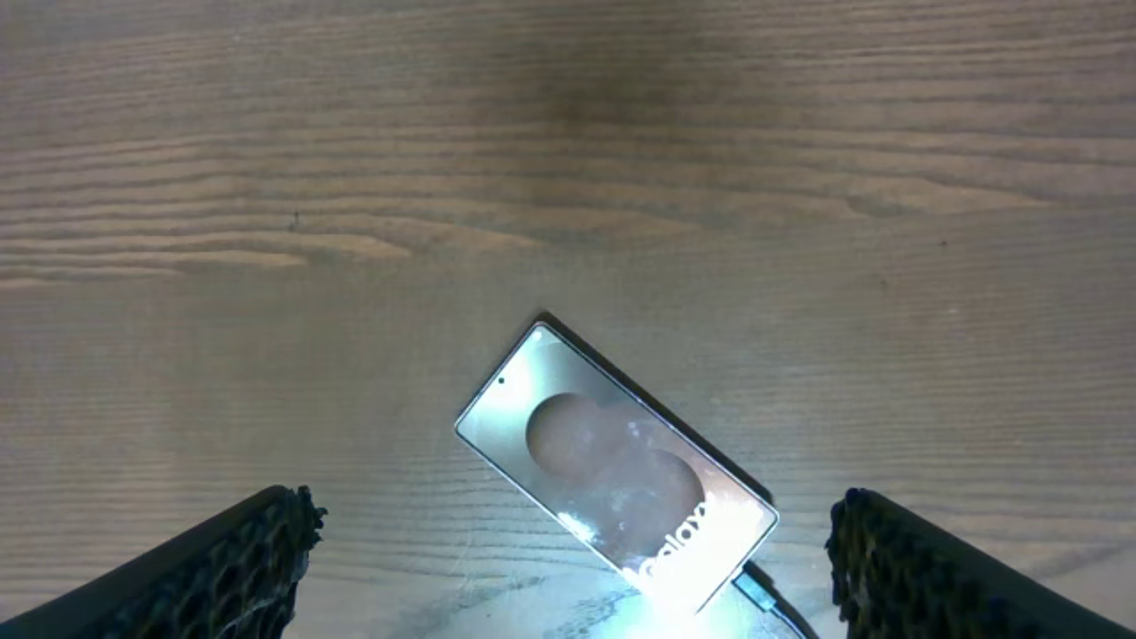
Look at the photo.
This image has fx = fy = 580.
[request] How wide does the phone @ [577, 437] measure in millimetres? Use a full sentence.
[reply] The phone @ [577, 437] measures 81 millimetres across.
[request] The phone @ [577, 437] — how long is it in millimetres? Use a full sentence.
[reply] The estimated length of the phone @ [577, 437] is 163 millimetres.
[request] depth of the phone @ [577, 437]
I need it in millimetres. Use a full sentence.
[reply] The phone @ [577, 437] is at a depth of 303 millimetres.
